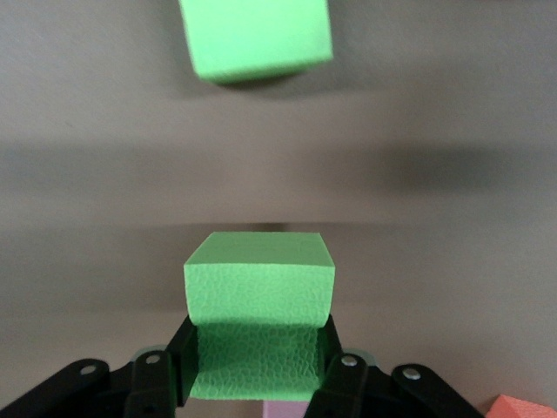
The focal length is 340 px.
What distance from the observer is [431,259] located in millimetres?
247

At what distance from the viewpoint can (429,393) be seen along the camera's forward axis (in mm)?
98

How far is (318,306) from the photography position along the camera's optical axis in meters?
0.136

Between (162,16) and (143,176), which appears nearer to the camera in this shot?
(162,16)

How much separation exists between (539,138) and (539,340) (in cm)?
17.0

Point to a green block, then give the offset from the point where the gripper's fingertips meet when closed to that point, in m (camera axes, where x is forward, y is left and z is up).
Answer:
(258, 297), offset (-0.030, -0.001, 0.028)

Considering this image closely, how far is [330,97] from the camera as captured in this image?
0.679 ft

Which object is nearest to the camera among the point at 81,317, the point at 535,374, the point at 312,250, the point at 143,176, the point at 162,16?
the point at 312,250

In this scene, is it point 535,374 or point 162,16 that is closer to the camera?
point 162,16

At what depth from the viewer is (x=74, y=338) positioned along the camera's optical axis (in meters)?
0.239

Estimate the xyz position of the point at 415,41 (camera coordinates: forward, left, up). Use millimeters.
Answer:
(202, -81, 104)

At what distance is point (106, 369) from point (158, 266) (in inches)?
4.94

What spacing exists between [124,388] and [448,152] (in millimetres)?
222

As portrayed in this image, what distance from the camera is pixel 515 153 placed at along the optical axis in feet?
0.751

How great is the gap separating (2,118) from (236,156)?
0.446 feet

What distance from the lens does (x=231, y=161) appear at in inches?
8.39

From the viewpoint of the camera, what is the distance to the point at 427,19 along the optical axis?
7.85 inches

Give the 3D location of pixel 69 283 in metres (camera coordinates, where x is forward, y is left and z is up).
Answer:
(0.227, 0.144, -0.048)
